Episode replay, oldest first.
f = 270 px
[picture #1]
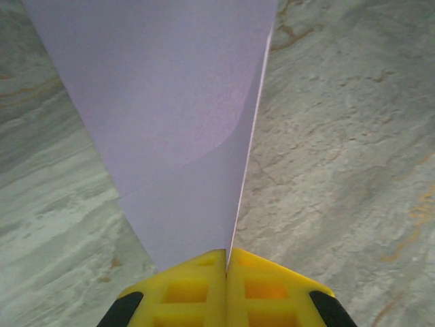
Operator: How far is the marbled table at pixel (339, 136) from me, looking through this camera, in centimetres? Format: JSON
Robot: {"estimate_cm": 12.8}
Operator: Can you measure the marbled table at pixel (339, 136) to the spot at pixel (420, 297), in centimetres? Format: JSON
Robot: {"estimate_cm": 8.9}
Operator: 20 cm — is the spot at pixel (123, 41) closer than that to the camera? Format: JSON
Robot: {"estimate": true}
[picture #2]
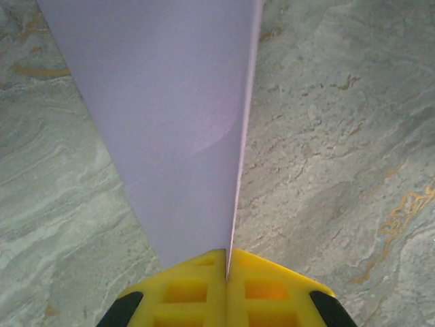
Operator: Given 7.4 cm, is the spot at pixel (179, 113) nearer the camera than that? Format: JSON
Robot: {"estimate": false}
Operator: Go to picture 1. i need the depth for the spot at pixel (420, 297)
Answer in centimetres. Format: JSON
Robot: {"estimate_cm": 13.0}
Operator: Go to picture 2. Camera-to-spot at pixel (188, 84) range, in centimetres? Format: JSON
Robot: {"estimate_cm": 10.7}
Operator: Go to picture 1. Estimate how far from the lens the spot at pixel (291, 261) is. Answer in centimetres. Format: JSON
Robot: {"estimate_cm": 12.1}
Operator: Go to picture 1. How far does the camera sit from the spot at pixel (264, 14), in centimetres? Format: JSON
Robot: {"estimate_cm": 12.6}
